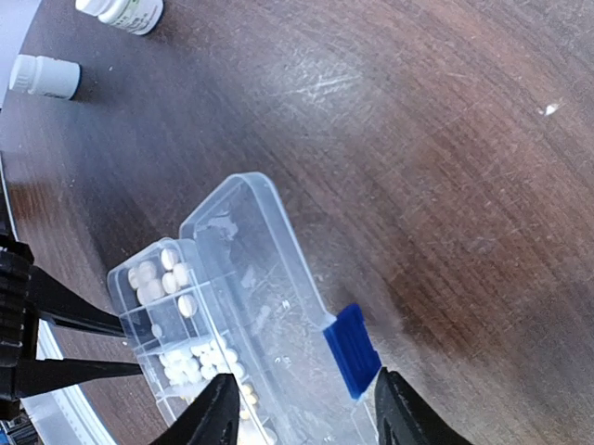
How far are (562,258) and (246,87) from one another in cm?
14.4

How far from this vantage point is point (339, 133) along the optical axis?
0.115 m

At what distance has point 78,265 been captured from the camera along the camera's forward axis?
20.9 cm

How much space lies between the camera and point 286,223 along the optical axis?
126mm

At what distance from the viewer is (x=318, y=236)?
0.396 ft

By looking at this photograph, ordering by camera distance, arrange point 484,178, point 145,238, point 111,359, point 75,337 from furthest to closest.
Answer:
point 75,337
point 111,359
point 145,238
point 484,178

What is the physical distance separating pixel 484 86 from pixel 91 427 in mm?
444

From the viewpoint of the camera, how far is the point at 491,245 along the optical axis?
94 millimetres

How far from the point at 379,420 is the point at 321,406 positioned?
38 millimetres

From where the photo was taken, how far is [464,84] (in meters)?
0.094

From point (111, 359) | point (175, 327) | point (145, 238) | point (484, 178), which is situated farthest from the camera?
point (111, 359)

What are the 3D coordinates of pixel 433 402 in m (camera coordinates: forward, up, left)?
(0.104, -0.073, -0.053)

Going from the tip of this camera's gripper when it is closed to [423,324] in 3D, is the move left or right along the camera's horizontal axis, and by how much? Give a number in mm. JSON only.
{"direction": "right", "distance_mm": 43}

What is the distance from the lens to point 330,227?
0.118 meters

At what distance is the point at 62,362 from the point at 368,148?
0.175 metres

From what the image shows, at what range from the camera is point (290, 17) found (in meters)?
0.119

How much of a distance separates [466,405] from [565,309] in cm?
5.4

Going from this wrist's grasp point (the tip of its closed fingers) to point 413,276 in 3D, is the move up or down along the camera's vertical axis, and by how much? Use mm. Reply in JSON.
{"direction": "up", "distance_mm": 34}

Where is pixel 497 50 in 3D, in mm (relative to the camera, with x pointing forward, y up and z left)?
(86, 61, -71)

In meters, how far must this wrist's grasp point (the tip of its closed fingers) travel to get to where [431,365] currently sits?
0.049

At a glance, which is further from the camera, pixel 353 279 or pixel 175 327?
pixel 175 327

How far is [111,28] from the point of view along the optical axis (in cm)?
18.0

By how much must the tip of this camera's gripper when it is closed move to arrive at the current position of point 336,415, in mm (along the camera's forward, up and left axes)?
(30, -33, -14)

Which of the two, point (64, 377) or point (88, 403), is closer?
point (64, 377)

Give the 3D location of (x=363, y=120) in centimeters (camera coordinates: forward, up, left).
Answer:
(11.0, 3.6, -2.3)

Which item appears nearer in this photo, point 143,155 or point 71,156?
point 143,155

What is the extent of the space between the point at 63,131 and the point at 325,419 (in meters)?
0.292
